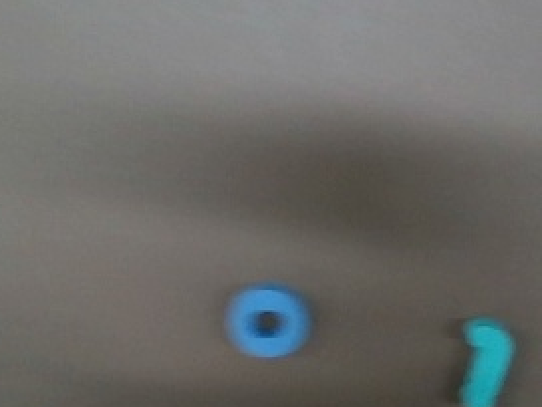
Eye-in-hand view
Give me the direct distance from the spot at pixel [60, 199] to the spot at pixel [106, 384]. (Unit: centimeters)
6.8
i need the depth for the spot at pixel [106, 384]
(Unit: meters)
0.274
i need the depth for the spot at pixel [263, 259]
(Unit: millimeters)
260
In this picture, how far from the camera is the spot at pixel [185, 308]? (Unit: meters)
0.266
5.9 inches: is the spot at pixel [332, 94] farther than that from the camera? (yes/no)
yes
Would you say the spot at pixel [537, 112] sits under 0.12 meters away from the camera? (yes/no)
no
